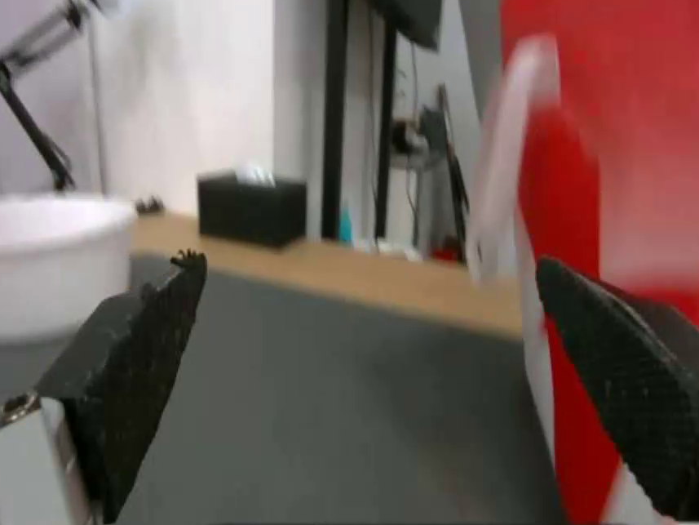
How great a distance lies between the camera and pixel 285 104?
0.921 metres

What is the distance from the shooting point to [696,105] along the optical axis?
0.604 ft

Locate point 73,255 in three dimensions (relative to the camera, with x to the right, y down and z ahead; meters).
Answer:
(-0.310, -0.006, 0.437)

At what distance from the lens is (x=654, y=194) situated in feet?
0.651

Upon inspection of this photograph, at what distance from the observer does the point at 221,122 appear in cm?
92.9

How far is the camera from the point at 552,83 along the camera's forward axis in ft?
0.800

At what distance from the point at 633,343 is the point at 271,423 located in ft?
1.046

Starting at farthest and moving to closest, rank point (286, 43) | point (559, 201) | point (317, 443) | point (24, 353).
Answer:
point (286, 43) > point (24, 353) > point (317, 443) > point (559, 201)

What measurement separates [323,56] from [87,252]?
755 millimetres

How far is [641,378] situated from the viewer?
8.5 centimetres

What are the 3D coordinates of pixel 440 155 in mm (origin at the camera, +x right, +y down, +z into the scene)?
(558, -495, 2456)

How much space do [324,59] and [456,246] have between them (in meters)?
2.070

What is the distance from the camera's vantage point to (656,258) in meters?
0.198

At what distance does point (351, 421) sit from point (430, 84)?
262.5cm

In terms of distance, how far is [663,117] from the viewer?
19.5 centimetres

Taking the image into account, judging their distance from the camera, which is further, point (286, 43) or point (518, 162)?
point (286, 43)

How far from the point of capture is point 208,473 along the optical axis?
0.307 meters

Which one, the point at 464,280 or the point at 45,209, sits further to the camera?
the point at 464,280

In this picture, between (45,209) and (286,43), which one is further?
(286,43)

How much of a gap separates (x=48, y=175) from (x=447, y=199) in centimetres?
240.1

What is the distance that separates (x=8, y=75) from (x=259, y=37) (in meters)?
0.569

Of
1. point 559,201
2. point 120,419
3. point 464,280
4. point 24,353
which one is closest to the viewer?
point 120,419

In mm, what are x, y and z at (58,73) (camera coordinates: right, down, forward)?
(-768, -374, 1024)
